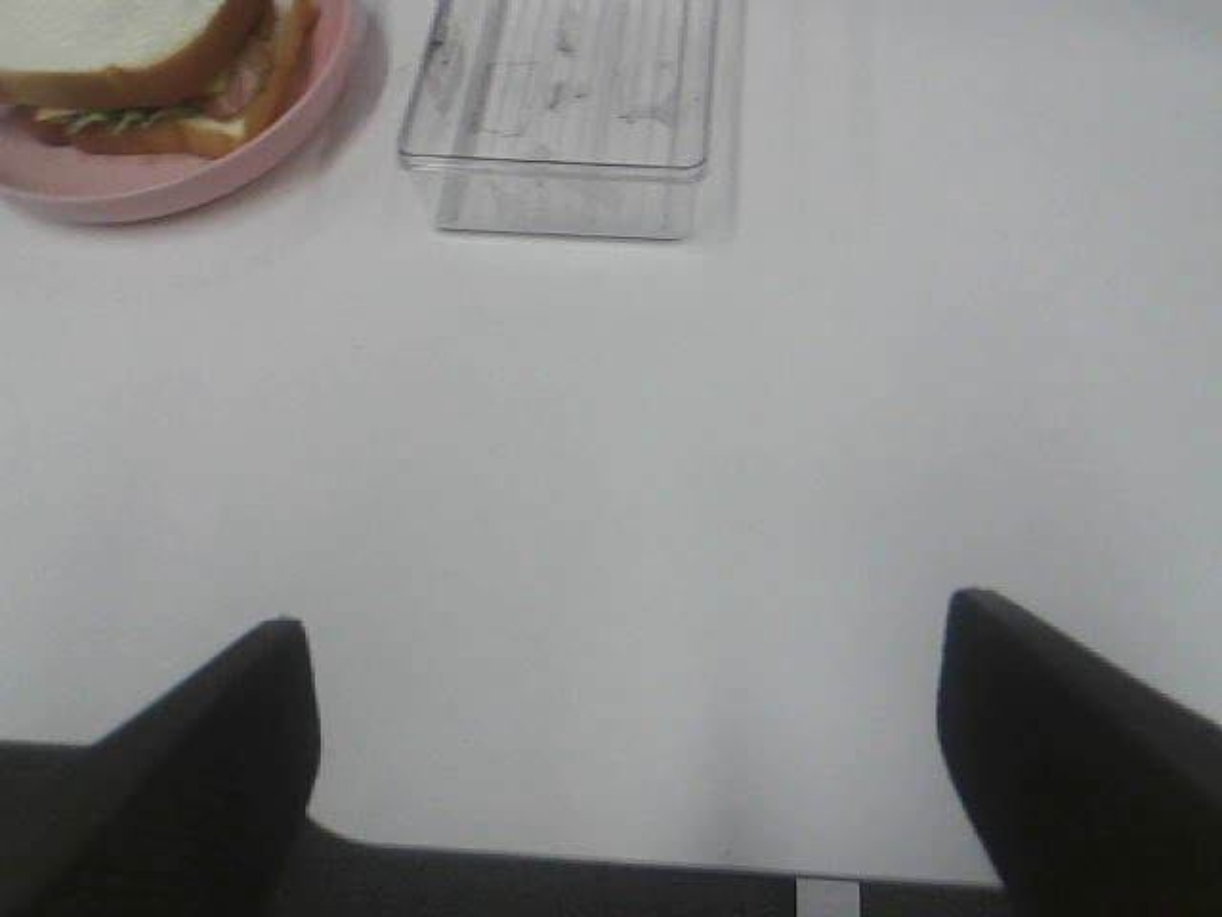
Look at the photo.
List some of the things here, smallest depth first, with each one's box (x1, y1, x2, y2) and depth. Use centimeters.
- sandwich: [0, 0, 317, 159]; 42.5 cm
- pink plate: [0, 0, 353, 224]; 45.6 cm
- clear plastic container: [399, 0, 720, 239]; 47.8 cm

